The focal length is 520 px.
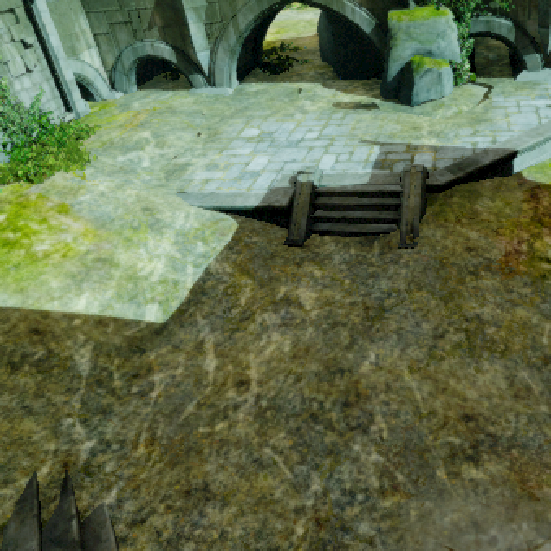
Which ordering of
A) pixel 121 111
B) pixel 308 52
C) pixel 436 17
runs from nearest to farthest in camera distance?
pixel 436 17 < pixel 121 111 < pixel 308 52

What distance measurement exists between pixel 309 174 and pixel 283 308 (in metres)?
4.18

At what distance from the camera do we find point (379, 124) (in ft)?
55.7

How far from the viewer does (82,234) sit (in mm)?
13777

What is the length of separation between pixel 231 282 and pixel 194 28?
13.8 metres

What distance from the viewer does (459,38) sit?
57.7 ft

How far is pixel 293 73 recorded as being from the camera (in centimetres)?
2326

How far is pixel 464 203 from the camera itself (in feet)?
42.5

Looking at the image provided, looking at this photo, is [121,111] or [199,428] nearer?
[199,428]

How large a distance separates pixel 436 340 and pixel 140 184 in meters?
9.77

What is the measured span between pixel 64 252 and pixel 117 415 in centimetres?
457

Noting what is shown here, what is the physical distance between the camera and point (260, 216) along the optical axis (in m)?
14.4

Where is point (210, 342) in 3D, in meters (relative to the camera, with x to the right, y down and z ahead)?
(-1.27, 1.29, 11.79)

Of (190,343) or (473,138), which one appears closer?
(190,343)

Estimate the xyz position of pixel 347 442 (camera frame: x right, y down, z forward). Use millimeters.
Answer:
(1281, 2735, 9358)

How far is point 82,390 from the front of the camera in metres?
10.9

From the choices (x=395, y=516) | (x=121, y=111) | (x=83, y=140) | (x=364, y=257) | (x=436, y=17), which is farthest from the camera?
(x=121, y=111)

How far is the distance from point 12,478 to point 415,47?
16.4 m

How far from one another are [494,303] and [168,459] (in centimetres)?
689

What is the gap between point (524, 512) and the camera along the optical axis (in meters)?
7.67

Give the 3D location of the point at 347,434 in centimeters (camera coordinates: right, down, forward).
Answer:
(129, 263, 945)

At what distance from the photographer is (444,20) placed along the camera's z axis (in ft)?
55.7

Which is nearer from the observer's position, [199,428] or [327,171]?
[199,428]
